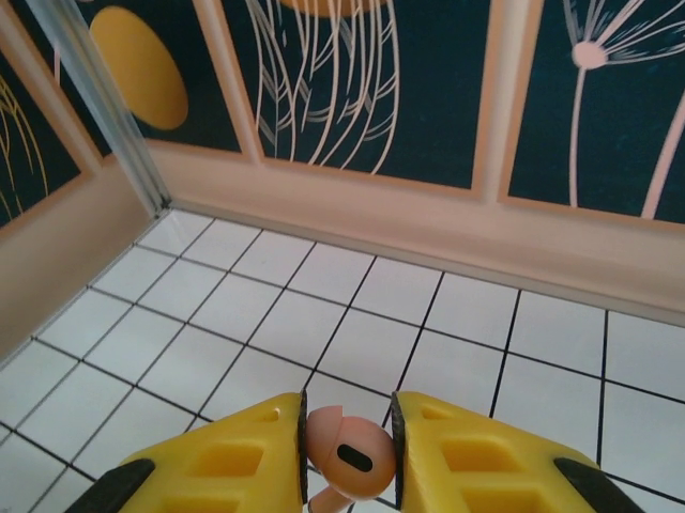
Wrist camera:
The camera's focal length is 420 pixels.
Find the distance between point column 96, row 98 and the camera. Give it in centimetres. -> It's roughly 66.6 centimetres from the lens.
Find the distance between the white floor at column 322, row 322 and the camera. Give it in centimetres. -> Roughly 54.8 centimetres from the viewpoint.
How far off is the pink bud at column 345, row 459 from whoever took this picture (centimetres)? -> Its depth is about 8.6 centimetres.
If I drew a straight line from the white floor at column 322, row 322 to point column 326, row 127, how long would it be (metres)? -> They're about 0.253 metres apart.
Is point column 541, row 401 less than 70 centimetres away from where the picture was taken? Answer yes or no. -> yes
